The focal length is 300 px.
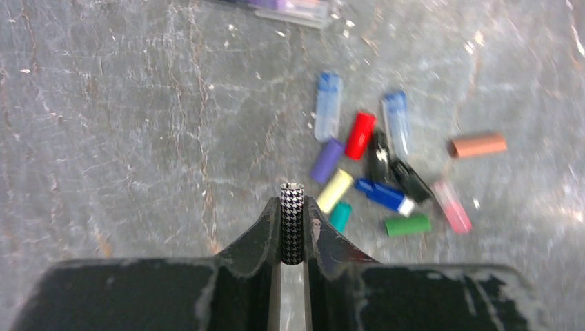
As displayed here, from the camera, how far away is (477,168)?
204 mm

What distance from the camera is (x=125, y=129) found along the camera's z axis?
0.715 ft

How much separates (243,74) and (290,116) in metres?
0.042

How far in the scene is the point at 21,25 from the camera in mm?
202

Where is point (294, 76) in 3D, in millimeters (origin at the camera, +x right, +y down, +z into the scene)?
(-1, -59, 196)

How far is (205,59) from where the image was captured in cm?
19.8

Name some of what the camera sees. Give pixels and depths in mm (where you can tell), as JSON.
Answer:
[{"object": "loose caps", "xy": [386, 173], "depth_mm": 202}, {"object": "houndstooth cap", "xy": [292, 223]}]

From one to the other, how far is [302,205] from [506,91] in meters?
0.157

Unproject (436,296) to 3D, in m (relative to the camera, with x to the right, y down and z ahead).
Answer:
(0.015, 0.014, 0.033)

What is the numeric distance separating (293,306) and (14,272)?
0.842 ft

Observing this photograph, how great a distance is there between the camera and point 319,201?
8.47 inches

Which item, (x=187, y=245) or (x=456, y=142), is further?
(x=187, y=245)

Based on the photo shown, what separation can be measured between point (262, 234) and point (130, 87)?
6.79 inches

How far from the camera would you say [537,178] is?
202 mm

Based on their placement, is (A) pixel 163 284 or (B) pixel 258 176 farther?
(B) pixel 258 176

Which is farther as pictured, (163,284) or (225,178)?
(225,178)

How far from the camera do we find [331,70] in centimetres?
19.3

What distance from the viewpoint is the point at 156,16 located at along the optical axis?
0.192 metres
